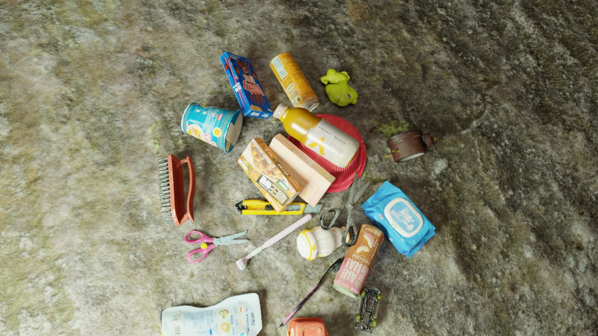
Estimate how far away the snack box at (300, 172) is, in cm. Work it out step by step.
Edges: (269, 145), (326, 191)
Physical span across the line of sight ~ 15.8 cm
Span in the image = sqrt((326 - 269)**2 + (191 - 145)**2) = 73 px
Focal length ~ 430 px
Depth = focal length * physical span / span in the image = 430 * 15.8 / 73 = 93.1 cm
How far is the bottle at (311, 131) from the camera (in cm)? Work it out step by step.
Edges: (276, 107), (354, 156)
Physical span across the line of sight ~ 19.2 cm
Span in the image = sqrt((354 - 276)**2 + (156 - 107)**2) = 92 px
Depth = focal length * physical span / span in the image = 430 * 19.2 / 92 = 89.7 cm
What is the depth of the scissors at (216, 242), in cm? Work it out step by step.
Edges: (183, 239), (247, 231)
Physical span across the line of sight ~ 13.3 cm
Span in the image = sqrt((247 - 183)**2 + (239 - 231)**2) = 64 px
Depth = focal length * physical span / span in the image = 430 * 13.3 / 64 = 89.4 cm
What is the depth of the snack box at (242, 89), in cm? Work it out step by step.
Edges: (230, 52), (260, 118)
Physical span across the line of sight ~ 16.3 cm
Span in the image = sqrt((260 - 230)**2 + (118 - 52)**2) = 72 px
Depth = focal length * physical span / span in the image = 430 * 16.3 / 72 = 97.3 cm
